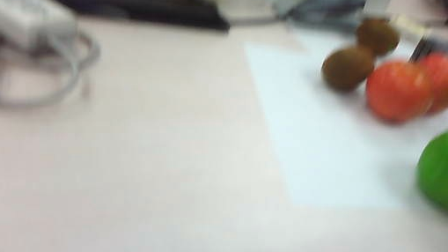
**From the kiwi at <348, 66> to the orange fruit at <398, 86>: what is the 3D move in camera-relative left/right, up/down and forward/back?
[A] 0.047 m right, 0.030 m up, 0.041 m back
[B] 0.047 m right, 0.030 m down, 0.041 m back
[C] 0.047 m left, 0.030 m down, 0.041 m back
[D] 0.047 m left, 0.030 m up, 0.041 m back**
[B]

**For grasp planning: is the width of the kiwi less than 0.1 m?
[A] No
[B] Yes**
[B]

